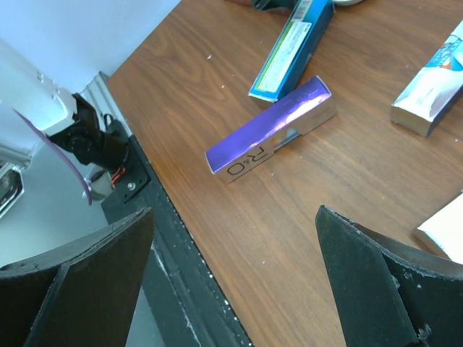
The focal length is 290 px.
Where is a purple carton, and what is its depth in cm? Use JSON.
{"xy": [307, 106], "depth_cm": 36.3}
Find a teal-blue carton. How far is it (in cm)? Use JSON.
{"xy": [306, 25], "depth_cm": 41.6}
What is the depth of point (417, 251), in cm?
8.6
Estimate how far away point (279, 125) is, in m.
0.373
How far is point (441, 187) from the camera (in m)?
0.309
